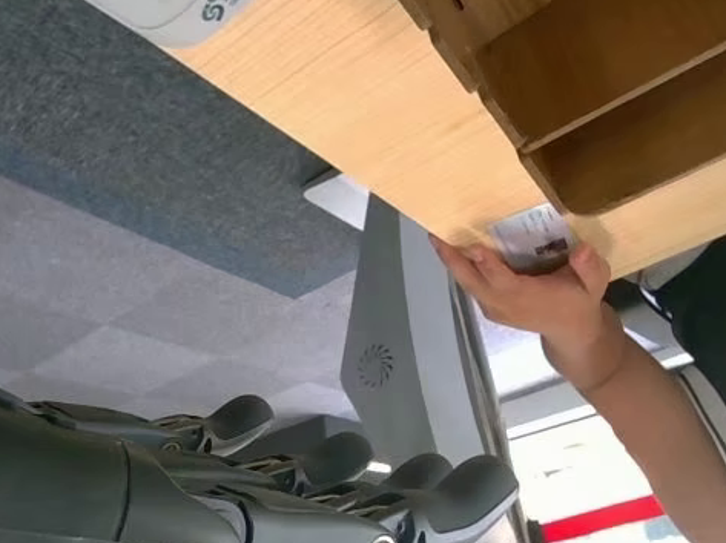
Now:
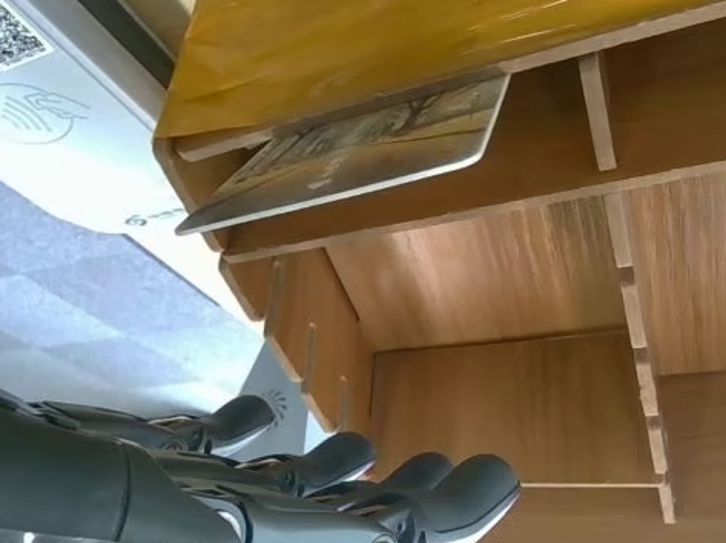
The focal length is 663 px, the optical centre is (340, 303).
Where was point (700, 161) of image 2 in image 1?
out of view
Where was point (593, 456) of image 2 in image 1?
out of view
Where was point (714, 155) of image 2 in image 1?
out of view
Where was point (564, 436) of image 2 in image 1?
out of view
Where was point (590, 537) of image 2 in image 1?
out of view
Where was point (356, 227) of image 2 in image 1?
out of view
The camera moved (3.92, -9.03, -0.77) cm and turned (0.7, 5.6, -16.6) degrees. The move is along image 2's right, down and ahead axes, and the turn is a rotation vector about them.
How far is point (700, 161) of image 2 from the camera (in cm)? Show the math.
Same point in image 1: out of view, so can't triangulate
Depth ≈ 12.1 cm
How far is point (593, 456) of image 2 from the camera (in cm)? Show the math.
Same point in image 1: out of view, so can't triangulate
Depth ≈ 19.2 cm
